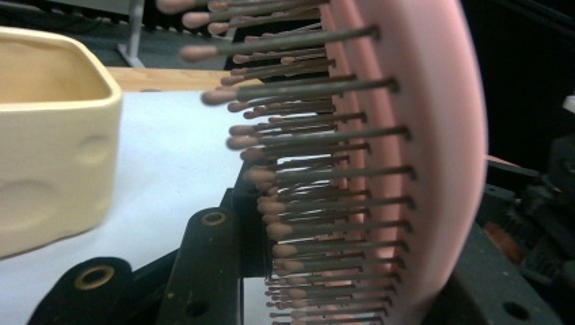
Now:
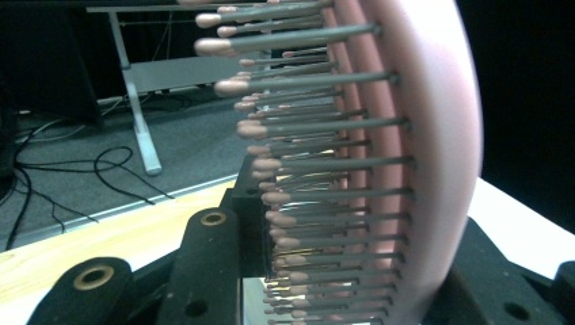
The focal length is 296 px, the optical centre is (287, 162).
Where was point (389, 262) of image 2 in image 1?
moved
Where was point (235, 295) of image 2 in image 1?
on the gripper
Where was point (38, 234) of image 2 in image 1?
out of view
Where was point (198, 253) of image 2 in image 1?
on the gripper
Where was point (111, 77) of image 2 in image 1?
out of view
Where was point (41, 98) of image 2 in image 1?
out of view
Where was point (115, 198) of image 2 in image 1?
out of view
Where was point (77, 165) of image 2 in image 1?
out of view
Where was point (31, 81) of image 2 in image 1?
out of view
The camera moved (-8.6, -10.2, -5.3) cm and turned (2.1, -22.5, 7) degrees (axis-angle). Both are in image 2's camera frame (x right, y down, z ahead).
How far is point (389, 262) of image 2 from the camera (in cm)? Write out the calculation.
Match in image 1: it moved, so can't triangulate
Estimated depth ≈ 6.6 cm
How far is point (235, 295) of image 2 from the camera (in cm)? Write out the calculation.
Match in image 1: it moves with the camera, so can't triangulate
Estimated depth ≈ 5.4 cm
